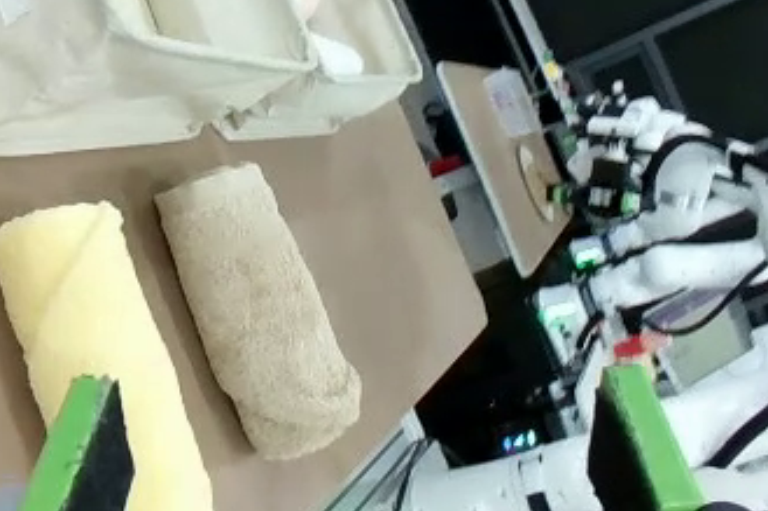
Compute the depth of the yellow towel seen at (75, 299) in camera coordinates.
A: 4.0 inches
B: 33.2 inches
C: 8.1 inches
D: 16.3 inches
D
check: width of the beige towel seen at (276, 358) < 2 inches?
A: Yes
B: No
B
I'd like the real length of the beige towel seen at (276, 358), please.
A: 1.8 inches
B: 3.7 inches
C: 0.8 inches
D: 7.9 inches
D
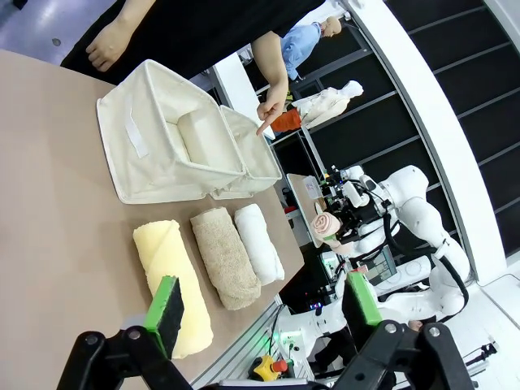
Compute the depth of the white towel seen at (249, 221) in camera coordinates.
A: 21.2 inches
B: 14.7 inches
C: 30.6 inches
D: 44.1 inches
C
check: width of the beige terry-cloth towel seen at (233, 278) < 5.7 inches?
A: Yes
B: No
A
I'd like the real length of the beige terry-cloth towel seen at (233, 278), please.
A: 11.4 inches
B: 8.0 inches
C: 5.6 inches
B
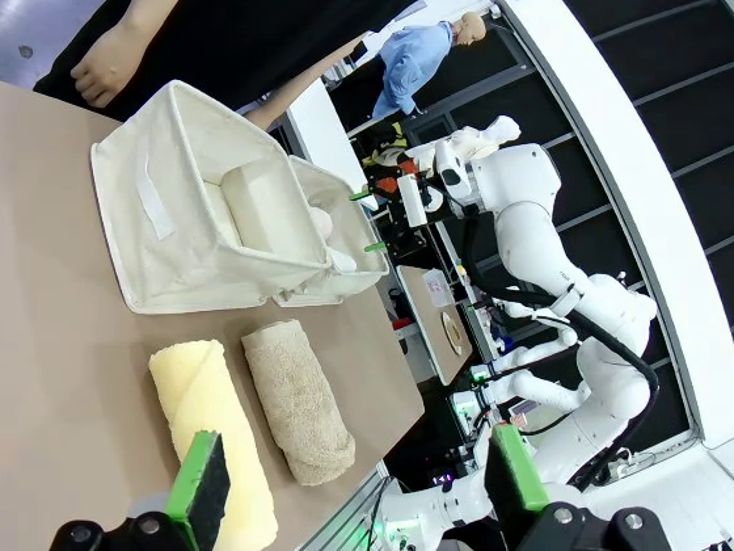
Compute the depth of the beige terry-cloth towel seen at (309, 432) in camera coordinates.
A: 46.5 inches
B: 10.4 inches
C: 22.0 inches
C
